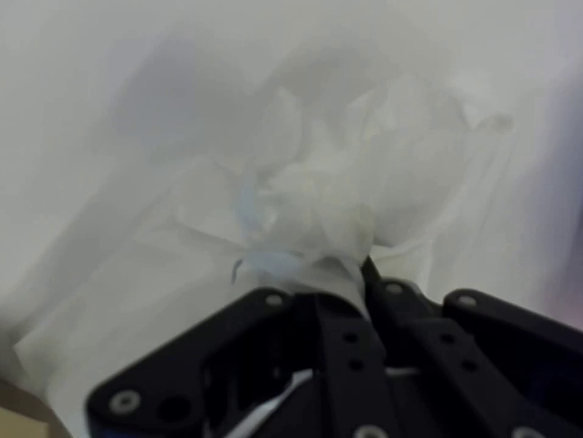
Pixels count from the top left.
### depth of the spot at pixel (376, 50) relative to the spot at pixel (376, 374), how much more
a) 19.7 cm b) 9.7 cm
b

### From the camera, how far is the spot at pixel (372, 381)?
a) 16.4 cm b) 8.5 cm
b

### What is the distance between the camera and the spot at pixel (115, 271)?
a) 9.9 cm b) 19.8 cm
b

